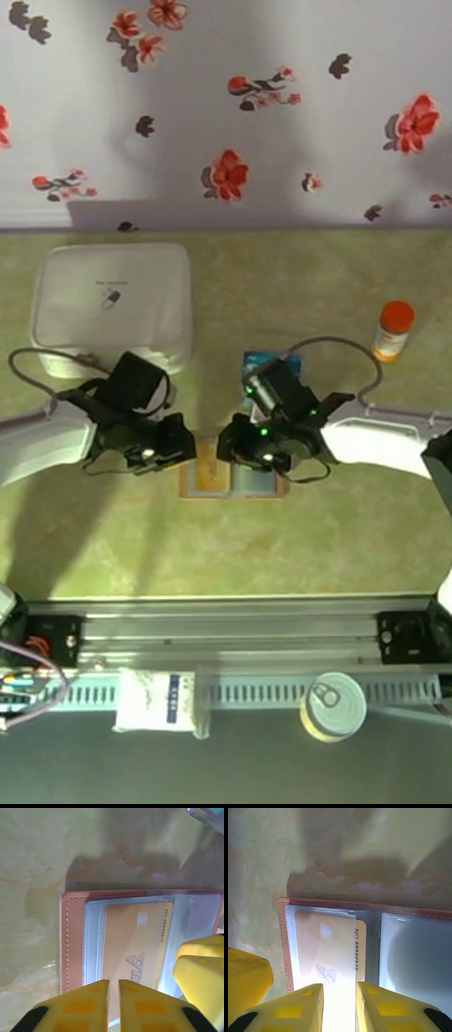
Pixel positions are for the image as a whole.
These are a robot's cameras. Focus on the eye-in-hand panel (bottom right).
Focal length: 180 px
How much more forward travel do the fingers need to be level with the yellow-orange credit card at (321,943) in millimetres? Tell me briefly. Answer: Roughly 32mm ahead of the tips.
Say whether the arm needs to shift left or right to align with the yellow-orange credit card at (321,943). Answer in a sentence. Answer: It's left for the yellow-orange credit card at (321,943).
